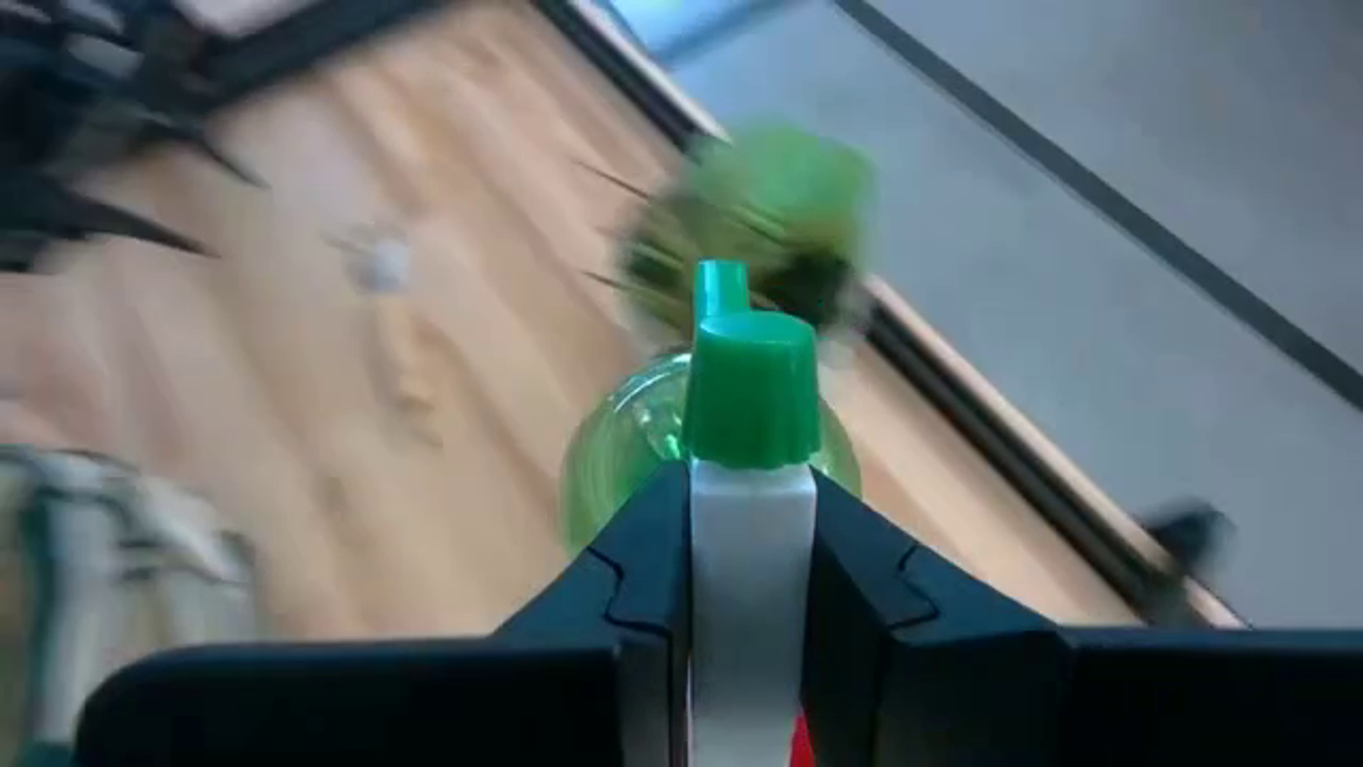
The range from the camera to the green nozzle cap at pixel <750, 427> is 0.08 m.
